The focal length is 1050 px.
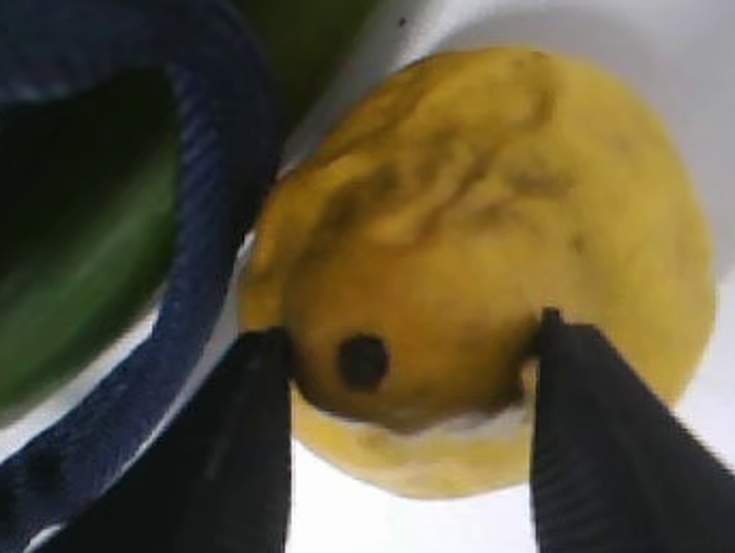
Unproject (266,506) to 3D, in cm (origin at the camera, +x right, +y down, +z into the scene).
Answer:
(-1.0, 2.2, 10.4)

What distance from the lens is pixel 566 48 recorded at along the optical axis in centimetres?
18.5

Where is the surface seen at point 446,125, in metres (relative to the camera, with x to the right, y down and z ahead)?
(0.011, -0.021, 0.141)

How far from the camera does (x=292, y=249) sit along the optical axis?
13.4 cm

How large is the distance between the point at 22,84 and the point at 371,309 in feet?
0.155

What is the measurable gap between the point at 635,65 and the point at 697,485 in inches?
4.47

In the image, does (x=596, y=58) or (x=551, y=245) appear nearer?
(x=551, y=245)

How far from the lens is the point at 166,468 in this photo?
0.090 metres

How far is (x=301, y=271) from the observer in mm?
128

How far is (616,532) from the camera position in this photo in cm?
8.6

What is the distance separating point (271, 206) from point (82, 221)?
0.033 m

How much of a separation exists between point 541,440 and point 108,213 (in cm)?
7.7

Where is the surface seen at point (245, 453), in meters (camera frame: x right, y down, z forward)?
(-0.010, 0.015, 0.093)

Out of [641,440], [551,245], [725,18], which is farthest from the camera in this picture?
[725,18]

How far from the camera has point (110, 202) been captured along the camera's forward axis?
0.157m

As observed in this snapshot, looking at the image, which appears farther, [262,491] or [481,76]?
[481,76]

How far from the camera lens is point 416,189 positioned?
0.131 meters

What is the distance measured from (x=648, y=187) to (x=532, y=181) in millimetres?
27

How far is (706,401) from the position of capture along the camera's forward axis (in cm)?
19.1

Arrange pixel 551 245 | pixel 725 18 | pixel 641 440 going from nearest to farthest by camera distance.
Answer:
pixel 641 440 → pixel 551 245 → pixel 725 18

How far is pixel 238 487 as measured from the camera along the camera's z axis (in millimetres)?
90

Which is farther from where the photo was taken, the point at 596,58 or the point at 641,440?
the point at 596,58

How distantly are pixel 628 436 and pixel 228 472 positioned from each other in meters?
0.034
